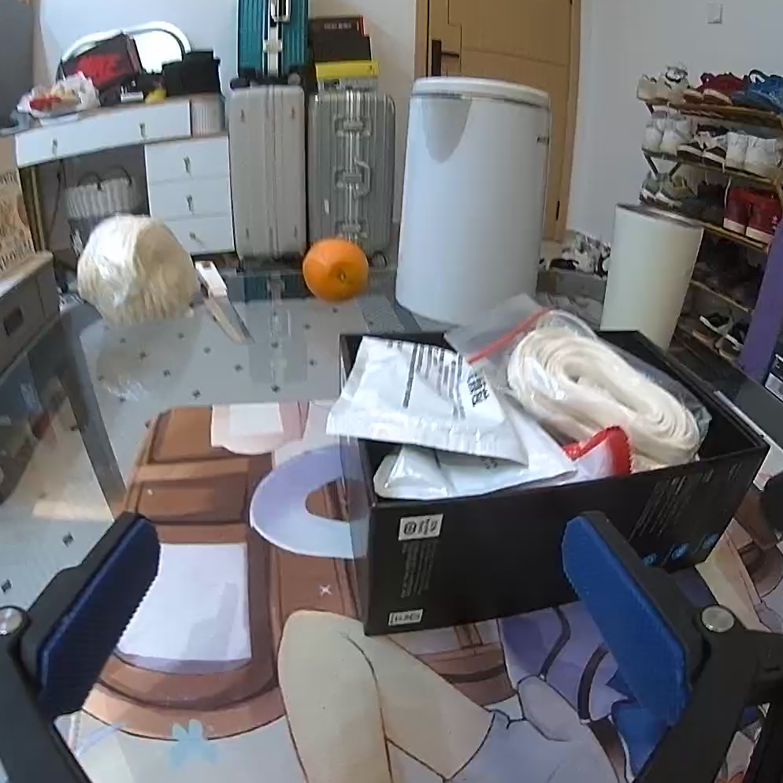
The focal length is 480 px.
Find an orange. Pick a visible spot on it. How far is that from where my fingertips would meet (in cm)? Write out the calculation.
Where the fingertips would meet: at (362, 501), depth: about 13.1 cm
Orange: at (335, 268), depth: about 44.2 cm
Forward = object depth - fingertip depth = 44.2 - 13.1 = 31.1 cm
Right of the fingertips: about -2.5 cm
Down from the fingertips: about -13.4 cm
Straight-line distance = sqrt(forward^2 + right^2 + down^2) = sqrt(31.1^2 + (-2.5)^2 + (-13.4)^2) = 34.0 cm
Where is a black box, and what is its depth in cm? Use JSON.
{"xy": [523, 545], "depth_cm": 15.1}
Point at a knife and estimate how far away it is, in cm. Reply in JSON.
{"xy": [224, 308], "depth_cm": 45.9}
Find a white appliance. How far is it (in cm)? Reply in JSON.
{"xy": [472, 198], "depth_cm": 39.2}
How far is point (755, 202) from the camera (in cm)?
107.4
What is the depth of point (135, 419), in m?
0.295
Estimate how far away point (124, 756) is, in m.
0.112
